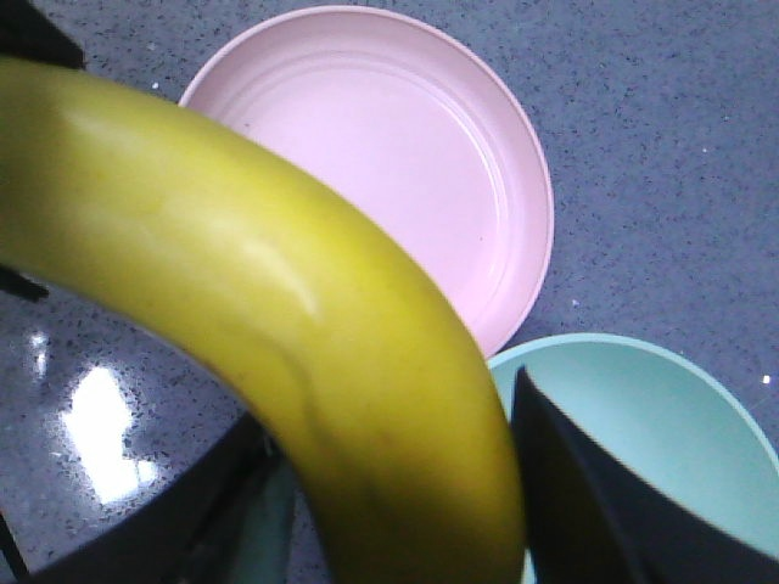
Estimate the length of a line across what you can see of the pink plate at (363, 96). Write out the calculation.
True span ≈ 18.6 cm
Opposite edges: (260, 24), (548, 260)
Span in pixels = sqrt((548 - 260)^2 + (260 - 24)^2) = 372 px
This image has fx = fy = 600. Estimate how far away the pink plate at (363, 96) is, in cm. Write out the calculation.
Distance from the camera = focal length * true span / span in pixels = 600 * 18.6 / 372 = 30.0 cm
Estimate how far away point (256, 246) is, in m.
0.09
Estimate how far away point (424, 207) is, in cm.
32.6
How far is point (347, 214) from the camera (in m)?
0.10
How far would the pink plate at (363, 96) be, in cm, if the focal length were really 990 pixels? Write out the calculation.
Distance from the camera = focal length * true span / span in pixels = 990 * 18.6 / 372 = 49.5 cm
